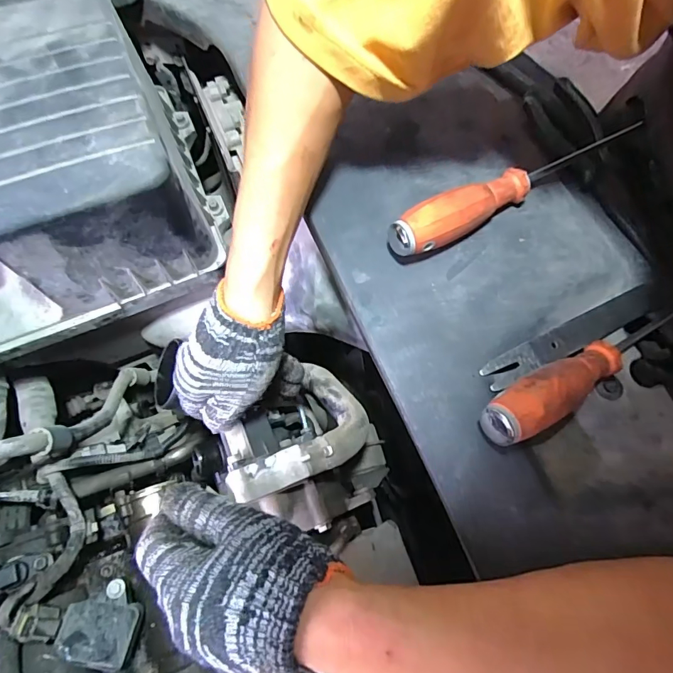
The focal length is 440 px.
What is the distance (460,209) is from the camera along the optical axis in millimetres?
308

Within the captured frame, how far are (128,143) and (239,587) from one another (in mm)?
294

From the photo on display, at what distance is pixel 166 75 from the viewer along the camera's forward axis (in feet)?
1.684

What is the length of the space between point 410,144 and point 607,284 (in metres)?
0.194

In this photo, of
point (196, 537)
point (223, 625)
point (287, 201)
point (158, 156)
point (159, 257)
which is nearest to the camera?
point (223, 625)

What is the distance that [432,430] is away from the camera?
0.934ft

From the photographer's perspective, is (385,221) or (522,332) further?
(385,221)

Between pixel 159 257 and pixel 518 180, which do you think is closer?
pixel 518 180

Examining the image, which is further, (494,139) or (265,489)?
(494,139)

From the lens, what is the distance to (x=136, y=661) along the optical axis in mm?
364

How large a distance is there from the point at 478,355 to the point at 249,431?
7.40 inches

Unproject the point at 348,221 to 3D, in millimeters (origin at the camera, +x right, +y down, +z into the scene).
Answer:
(9, -89, 344)

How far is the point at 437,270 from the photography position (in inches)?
12.97

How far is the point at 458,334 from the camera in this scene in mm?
307

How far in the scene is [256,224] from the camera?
0.944ft

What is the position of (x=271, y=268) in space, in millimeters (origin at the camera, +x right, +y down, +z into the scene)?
(-43, -45, 294)

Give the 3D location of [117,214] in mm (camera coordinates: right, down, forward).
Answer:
(-159, -88, 322)

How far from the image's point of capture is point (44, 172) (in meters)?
0.302

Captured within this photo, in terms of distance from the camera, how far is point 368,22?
24.3 centimetres

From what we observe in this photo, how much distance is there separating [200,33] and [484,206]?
32.0 cm

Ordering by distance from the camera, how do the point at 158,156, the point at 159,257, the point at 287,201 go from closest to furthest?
the point at 287,201 < the point at 158,156 < the point at 159,257

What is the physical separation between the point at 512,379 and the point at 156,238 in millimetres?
293

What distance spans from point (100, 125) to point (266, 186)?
139mm
